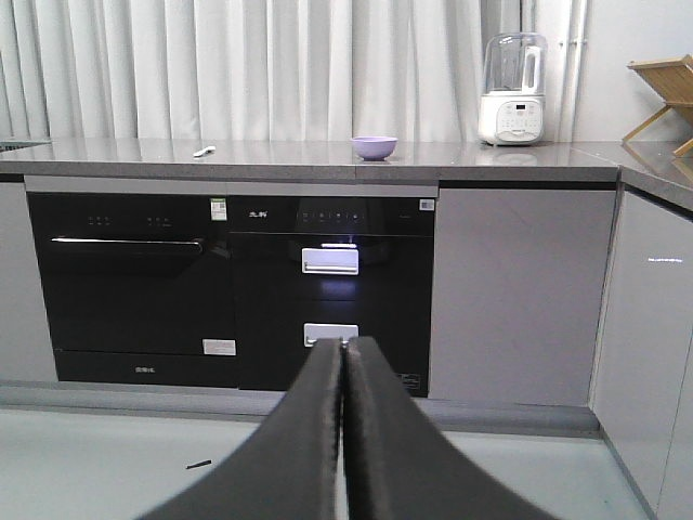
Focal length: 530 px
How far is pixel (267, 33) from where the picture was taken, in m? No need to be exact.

approximately 1.98m

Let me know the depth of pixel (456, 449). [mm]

approximately 74mm

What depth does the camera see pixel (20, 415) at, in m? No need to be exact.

approximately 1.74m

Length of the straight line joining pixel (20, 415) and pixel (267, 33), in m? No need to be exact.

approximately 1.55m

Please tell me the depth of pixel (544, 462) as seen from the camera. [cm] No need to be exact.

approximately 151cm

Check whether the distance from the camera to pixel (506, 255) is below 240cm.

yes

